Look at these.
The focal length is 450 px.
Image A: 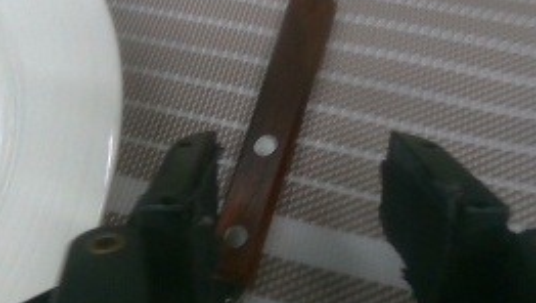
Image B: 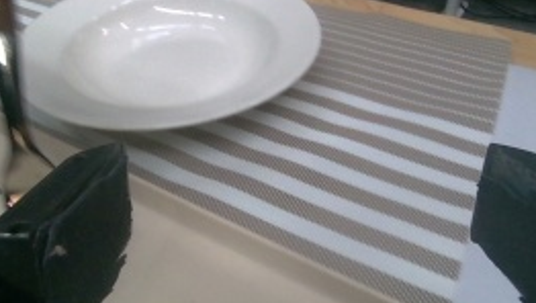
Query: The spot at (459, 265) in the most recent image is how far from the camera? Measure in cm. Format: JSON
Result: {"answer_cm": 21.6}
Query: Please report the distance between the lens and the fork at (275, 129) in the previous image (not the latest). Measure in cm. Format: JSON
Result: {"answer_cm": 13.0}
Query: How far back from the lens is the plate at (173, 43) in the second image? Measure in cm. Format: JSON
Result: {"answer_cm": 35.2}
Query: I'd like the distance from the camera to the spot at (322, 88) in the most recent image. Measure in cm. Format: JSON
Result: {"answer_cm": 31.7}
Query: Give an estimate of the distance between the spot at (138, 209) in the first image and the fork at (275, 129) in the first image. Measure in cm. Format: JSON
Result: {"answer_cm": 6.4}
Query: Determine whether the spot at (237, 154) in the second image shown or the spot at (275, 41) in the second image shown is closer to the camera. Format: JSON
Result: {"answer": "spot at (237, 154) in the second image shown"}
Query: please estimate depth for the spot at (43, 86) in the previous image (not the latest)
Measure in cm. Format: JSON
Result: {"answer_cm": 11.6}
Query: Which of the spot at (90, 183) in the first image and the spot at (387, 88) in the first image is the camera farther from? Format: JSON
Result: {"answer": "spot at (387, 88) in the first image"}
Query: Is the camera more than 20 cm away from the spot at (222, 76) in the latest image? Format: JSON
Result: {"answer": true}
